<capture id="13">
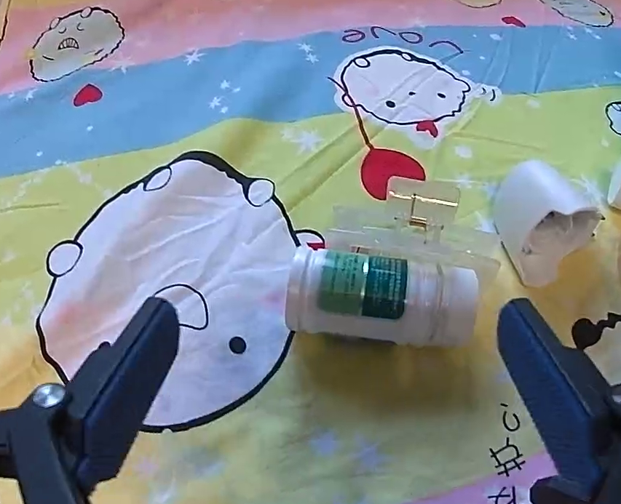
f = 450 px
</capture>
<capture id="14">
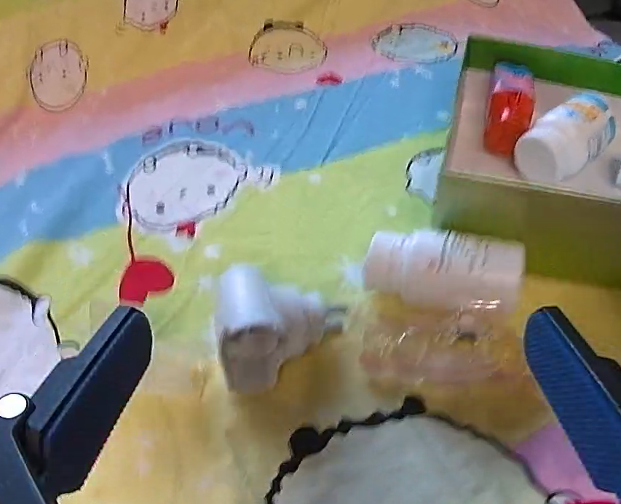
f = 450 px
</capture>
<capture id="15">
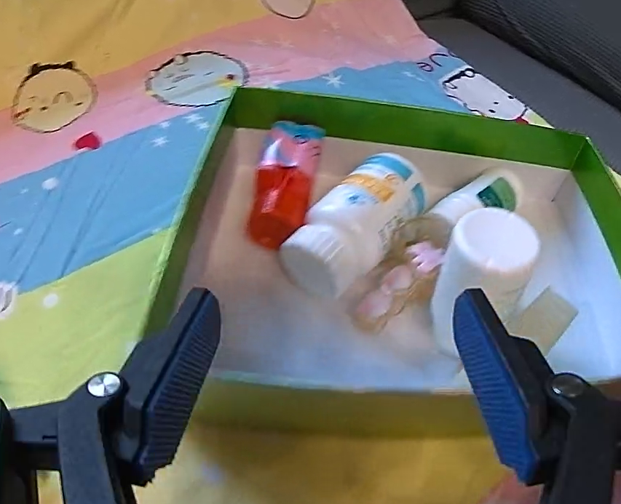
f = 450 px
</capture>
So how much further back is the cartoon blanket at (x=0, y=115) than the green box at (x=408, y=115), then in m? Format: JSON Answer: {"value_m": 0.067}
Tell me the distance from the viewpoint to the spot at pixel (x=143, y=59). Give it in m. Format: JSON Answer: {"value_m": 0.429}
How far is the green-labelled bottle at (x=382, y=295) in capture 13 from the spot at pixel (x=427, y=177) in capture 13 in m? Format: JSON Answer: {"value_m": 0.114}
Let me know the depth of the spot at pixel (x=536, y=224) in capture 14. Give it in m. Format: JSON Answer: {"value_m": 0.224}
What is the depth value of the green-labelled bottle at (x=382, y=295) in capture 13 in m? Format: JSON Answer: {"value_m": 0.182}
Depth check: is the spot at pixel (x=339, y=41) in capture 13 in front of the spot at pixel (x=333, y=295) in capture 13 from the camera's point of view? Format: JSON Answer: {"value": false}
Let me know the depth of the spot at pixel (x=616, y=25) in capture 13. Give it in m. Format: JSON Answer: {"value_m": 0.399}
